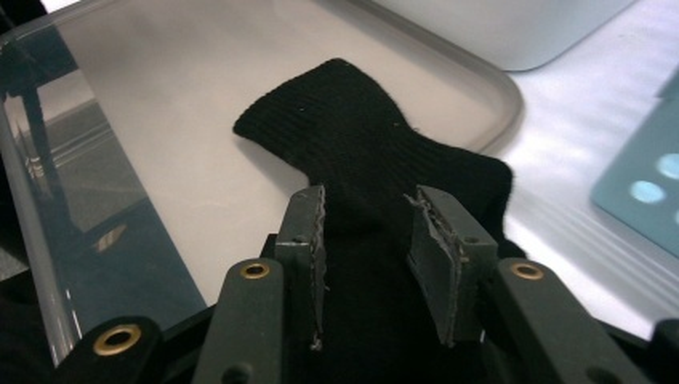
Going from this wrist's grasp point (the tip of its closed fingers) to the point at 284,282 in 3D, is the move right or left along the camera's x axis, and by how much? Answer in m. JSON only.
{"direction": "left", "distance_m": 0.019}

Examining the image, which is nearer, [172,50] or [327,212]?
[327,212]

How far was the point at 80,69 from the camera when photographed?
0.237m

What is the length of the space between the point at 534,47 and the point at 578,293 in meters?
0.123

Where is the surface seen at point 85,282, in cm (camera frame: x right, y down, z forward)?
(-10.9, 3.9, 14.9)

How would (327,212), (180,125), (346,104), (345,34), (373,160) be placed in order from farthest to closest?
1. (345,34)
2. (180,125)
3. (346,104)
4. (373,160)
5. (327,212)

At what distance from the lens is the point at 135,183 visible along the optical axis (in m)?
0.177

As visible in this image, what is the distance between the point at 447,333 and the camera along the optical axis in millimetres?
79

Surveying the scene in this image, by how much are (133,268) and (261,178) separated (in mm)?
68

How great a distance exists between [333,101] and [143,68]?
14.6 centimetres

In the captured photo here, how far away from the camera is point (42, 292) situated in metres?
0.148

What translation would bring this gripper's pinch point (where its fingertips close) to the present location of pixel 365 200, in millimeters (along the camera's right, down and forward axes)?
(1, -3, 13)

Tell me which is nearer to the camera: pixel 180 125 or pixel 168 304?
pixel 168 304

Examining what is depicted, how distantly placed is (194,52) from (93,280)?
159mm

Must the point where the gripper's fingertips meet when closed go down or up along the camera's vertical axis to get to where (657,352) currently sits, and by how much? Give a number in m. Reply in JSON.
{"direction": "down", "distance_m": 0.019}

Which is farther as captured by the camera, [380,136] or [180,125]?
[180,125]

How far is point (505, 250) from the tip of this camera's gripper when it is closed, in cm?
4.8

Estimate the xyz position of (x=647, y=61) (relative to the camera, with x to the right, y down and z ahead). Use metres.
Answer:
(0.168, -0.071, 0.188)

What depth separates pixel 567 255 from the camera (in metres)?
0.135

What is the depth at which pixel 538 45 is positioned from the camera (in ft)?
0.577

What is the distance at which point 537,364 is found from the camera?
4.9cm

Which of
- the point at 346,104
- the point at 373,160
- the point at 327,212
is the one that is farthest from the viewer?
the point at 346,104

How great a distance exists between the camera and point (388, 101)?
0.573 ft

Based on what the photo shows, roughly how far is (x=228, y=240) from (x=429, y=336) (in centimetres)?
9.6

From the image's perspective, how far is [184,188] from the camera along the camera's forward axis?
17.2 centimetres

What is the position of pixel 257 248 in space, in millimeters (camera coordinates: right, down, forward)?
(-35, 25, 150)

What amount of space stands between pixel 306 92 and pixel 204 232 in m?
0.086
